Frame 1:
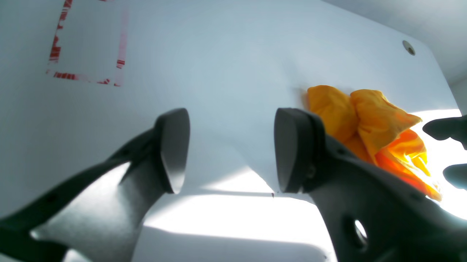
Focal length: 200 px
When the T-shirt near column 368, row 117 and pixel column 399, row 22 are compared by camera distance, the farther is pixel column 399, row 22.
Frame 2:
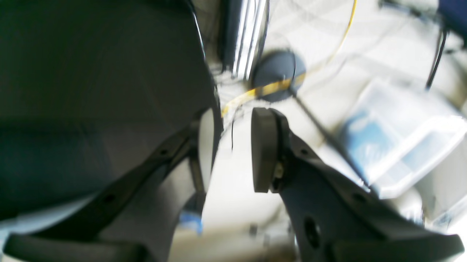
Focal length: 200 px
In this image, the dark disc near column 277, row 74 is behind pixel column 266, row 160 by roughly 625 mm.
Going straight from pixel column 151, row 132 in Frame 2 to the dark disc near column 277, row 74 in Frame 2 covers 610 mm.
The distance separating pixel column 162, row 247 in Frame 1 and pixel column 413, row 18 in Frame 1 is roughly 952 mm.
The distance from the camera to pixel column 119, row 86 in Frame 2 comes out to 206 mm.
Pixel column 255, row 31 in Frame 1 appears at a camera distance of 411 mm.
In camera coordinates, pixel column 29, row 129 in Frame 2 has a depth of 157 mm.
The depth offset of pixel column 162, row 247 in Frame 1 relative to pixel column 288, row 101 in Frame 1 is -145 mm.
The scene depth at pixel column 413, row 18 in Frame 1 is 651 mm.
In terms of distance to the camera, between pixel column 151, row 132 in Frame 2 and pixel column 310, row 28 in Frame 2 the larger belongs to pixel column 310, row 28 in Frame 2.
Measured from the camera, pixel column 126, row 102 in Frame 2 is 199 mm away.
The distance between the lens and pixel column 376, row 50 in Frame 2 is 776 mm.
